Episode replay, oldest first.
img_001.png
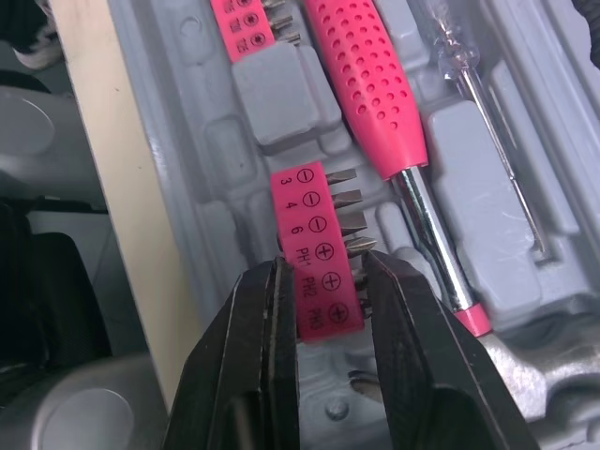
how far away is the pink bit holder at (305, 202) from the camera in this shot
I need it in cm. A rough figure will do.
10 centimetres.
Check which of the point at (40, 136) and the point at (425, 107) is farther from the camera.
The point at (40, 136).
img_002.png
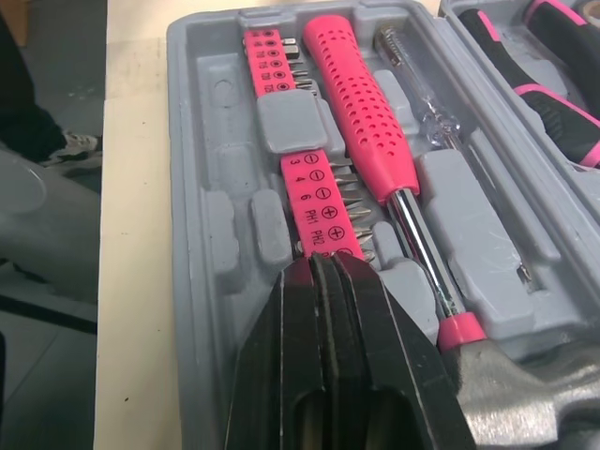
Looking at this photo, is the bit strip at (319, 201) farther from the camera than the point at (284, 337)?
Yes.
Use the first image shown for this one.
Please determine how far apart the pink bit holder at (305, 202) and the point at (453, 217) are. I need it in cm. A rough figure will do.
5 centimetres.
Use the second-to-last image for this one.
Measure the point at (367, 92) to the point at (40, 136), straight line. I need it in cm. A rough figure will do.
28 centimetres.
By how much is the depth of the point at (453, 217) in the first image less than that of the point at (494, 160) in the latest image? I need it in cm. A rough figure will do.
2 centimetres.
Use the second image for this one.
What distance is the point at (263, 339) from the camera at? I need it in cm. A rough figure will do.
7 centimetres.
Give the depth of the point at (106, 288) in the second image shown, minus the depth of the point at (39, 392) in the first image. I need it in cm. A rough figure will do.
-8 centimetres.
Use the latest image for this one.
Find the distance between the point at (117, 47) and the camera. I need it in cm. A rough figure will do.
19 centimetres.
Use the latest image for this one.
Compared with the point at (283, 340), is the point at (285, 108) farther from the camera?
Yes.
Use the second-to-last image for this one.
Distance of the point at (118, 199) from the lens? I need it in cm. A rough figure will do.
14 centimetres.
